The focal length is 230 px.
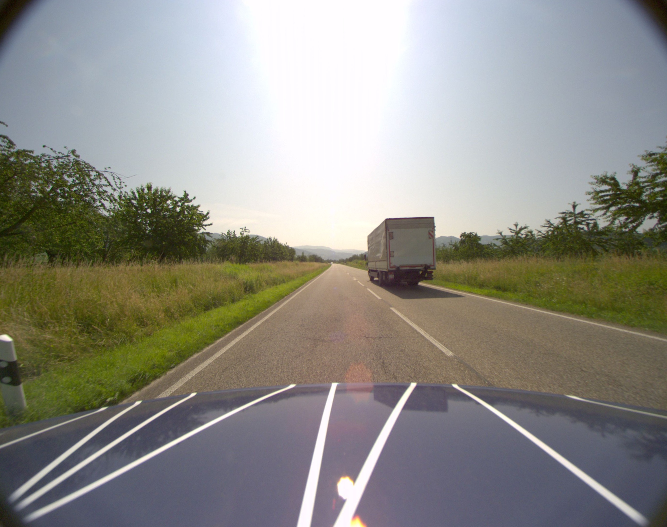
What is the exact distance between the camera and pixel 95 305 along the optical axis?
548cm

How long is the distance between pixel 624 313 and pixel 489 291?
17.8 feet

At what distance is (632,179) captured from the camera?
12.2 metres

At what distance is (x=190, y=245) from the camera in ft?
70.6

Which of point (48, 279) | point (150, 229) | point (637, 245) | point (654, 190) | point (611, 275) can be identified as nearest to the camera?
point (48, 279)

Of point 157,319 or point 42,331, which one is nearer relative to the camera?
point 42,331

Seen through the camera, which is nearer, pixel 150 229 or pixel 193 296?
pixel 193 296

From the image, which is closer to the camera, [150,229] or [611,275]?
[611,275]

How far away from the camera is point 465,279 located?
14837 millimetres

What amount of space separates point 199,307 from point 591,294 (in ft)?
45.0

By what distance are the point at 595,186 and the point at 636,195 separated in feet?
5.90

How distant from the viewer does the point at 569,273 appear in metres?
10.5

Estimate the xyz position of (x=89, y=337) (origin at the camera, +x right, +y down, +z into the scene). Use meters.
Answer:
(-5.09, 1.49, 4.85)

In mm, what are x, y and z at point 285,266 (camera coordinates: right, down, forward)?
(-6428, 40, 30377)

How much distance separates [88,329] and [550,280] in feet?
52.2

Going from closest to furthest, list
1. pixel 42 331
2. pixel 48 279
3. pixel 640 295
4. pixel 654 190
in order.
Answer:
pixel 42 331, pixel 48 279, pixel 640 295, pixel 654 190

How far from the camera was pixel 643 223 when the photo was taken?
1206cm

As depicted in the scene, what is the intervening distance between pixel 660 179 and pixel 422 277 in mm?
13377

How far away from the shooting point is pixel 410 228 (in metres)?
10.5

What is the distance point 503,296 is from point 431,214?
4590 millimetres

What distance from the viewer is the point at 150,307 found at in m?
6.21

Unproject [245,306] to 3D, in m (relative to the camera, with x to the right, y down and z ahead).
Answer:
(-3.51, 1.58, 9.23)

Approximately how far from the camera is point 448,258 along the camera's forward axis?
10611mm
